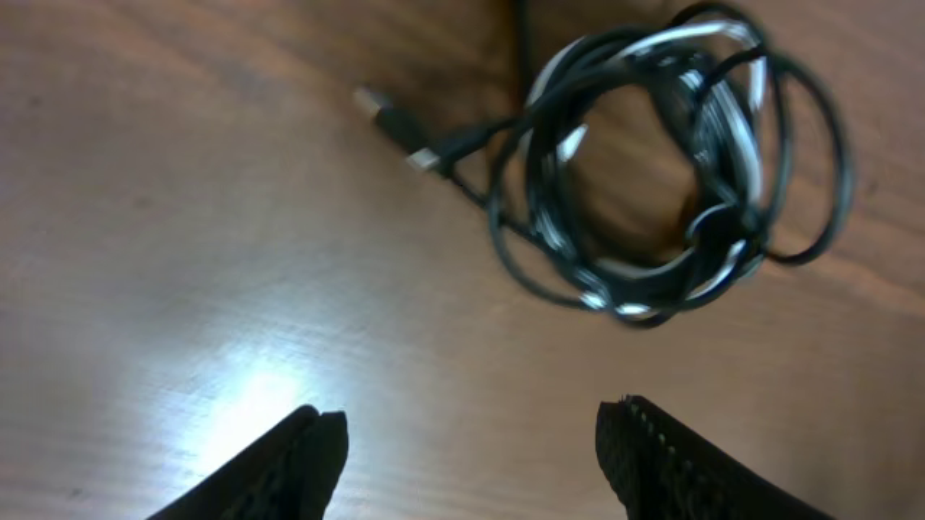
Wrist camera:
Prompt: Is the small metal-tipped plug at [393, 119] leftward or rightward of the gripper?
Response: It's left for the small metal-tipped plug at [393, 119].

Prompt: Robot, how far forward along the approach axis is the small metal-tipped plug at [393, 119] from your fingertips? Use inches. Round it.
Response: It's 4 inches.

